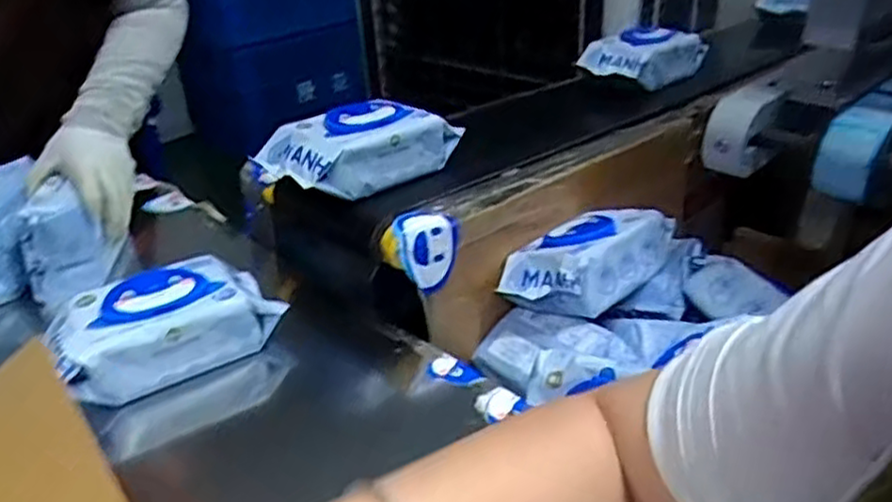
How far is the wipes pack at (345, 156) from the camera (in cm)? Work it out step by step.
Edges: (259, 179), (445, 119)
Real span ≈ 22.5 cm
Apparent span = √((445 − 259)² + (179 − 119)²) = 195 px
Focal length ≈ 730 px
Depth = focal length × real span / apparent span = 730 × 22.5 / 195 = 84.2 cm
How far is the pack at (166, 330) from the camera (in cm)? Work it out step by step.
Edges: (67, 390), (287, 303)
Real span ≈ 23.3 cm
Apparent span = √((287 − 67)² + (390 − 303)²) = 237 px
Depth = focal length × real span / apparent span = 730 × 23.3 / 237 = 71.8 cm
